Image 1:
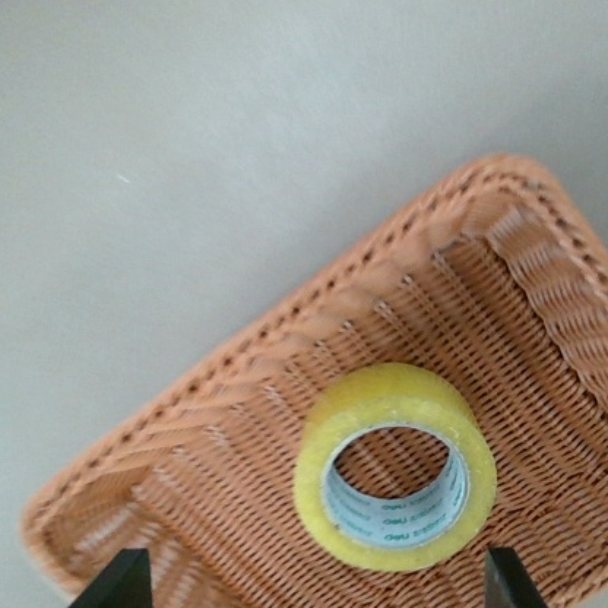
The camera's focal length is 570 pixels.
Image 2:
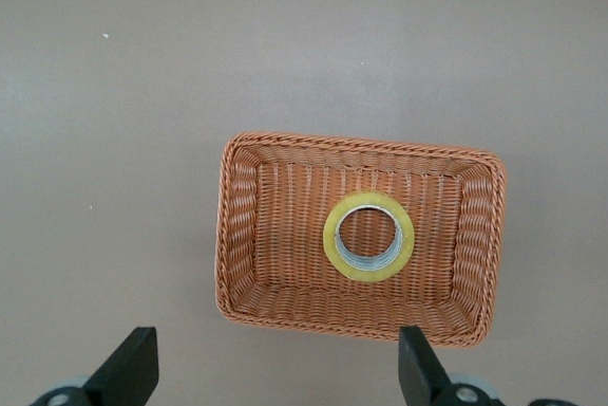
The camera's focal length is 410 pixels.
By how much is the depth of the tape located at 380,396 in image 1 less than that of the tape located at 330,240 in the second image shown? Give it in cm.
20.7 cm

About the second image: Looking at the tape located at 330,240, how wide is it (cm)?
about 11.2 cm

